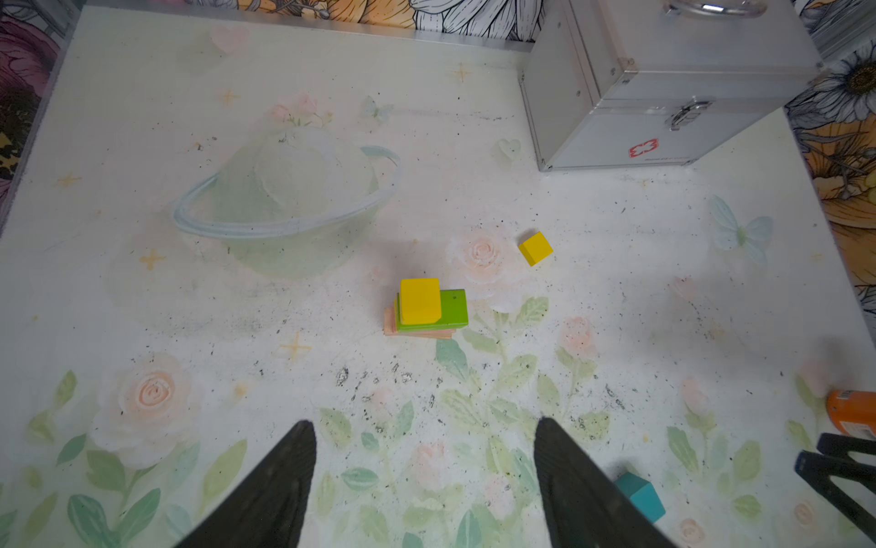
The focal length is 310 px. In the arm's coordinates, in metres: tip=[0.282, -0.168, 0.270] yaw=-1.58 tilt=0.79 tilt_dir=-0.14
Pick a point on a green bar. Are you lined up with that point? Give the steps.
Green bar: at (454, 307)
Going straight down, the gripper lands at: (393, 392)
Gap right in the picture ≈ 0.047 m
Gap up in the picture ≈ 0.068 m
Picture right, in the arm's axes = (cos(yaw), sin(yaw)) = (cos(-1.58), sin(-1.58)) = (-0.009, -1.000)
Picture up, in the arm's axes = (-sin(yaw), cos(yaw)) = (1.000, -0.009)
Move = gap right × picture right + gap up × picture up = 0.047 × (-0.009, -1.000) + 0.068 × (1.000, -0.009) = (0.068, -0.048) m
Target = tip + move = (0.282, -0.168) + (0.068, -0.048) = (0.350, -0.216) m
Length of the move = √(0.068² + (-0.048)²) = 0.083 m
Lined up (within 0.02 m)? 0.083 ≥ 0.02, so no
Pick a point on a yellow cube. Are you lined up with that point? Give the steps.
Yellow cube: at (421, 293)
Going straight down, the gripper lands at: (393, 392)
Gap right in the picture ≈ 0.014 m
Gap up in the picture ≈ 0.072 m
Picture right, in the arm's axes = (cos(yaw), sin(yaw)) = (cos(-1.58), sin(-1.58)) = (-0.009, -1.000)
Picture up, in the arm's axes = (-sin(yaw), cos(yaw)) = (1.000, -0.009)
Move = gap right × picture right + gap up × picture up = 0.014 × (-0.009, -1.000) + 0.072 × (1.000, -0.009) = (0.072, -0.015) m
Target = tip + move = (0.282, -0.168) + (0.072, -0.015) = (0.354, -0.183) m
Length of the move = √(0.072² + (-0.015)²) = 0.074 m
Lined up (within 0.02 m)? 0.074 ≥ 0.02, so no
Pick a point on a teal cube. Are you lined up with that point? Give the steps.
Teal cube: at (640, 492)
Going straight down, the gripper lands at: (393, 392)
Gap right in the picture ≈ 0.253 m
Gap up in the picture ≈ -0.092 m
Picture right, in the arm's axes = (cos(yaw), sin(yaw)) = (cos(-1.58), sin(-1.58)) = (-0.009, -1.000)
Picture up, in the arm's axes = (-sin(yaw), cos(yaw)) = (1.000, -0.009)
Move = gap right × picture right + gap up × picture up = 0.253 × (-0.009, -1.000) + (-0.092) × (1.000, -0.009) = (-0.094, -0.252) m
Target = tip + move = (0.282, -0.168) + (-0.094, -0.252) = (0.188, -0.420) m
Length of the move = √((-0.094)² + (-0.252)²) = 0.269 m
Lined up (within 0.02 m)? 0.269 ≥ 0.02, so no
